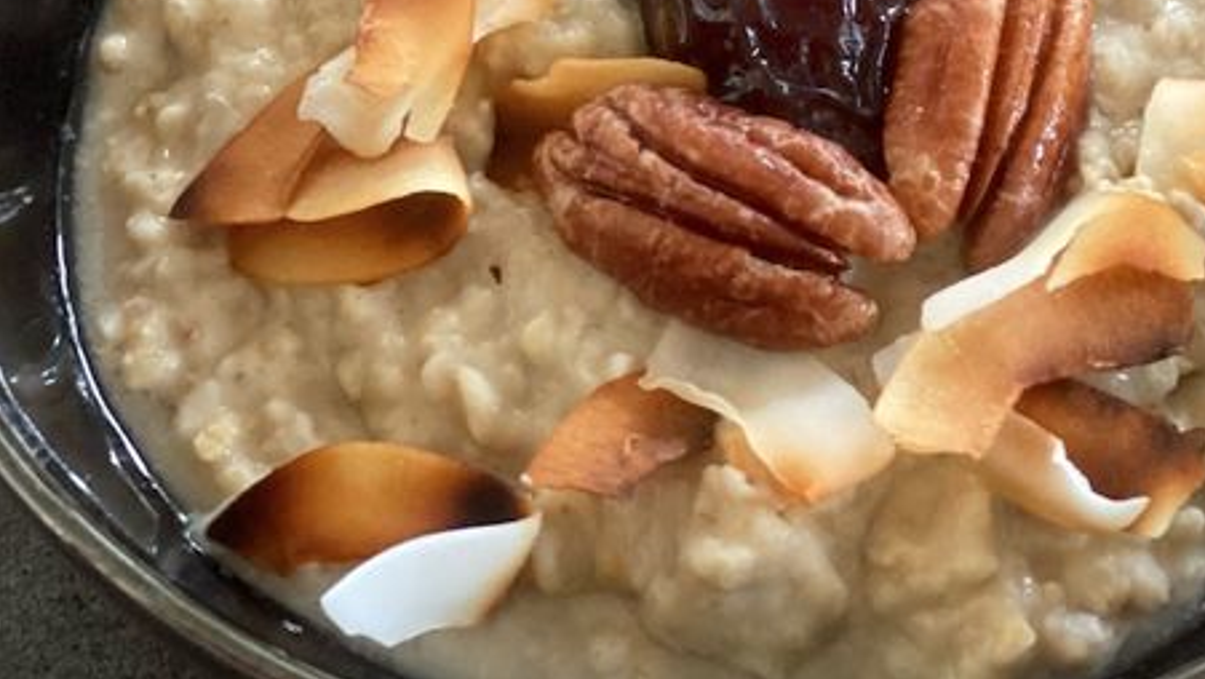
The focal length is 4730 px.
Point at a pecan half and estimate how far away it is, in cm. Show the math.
Location: (720, 215)
Edge pixels: (541, 145), (907, 255)
Size in pixels = sqrt((907 - 541)^2 + (255 - 145)^2) = 382 px
True size: about 3.1 cm
Distance = focal length * true size / size in pixels = 4730 * 3.1 / 382 = 38.4 cm
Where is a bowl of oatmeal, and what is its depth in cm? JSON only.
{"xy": [917, 81], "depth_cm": 39.2}
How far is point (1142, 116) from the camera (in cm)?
39.2
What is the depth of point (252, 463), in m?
0.385
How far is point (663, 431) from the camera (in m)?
0.376
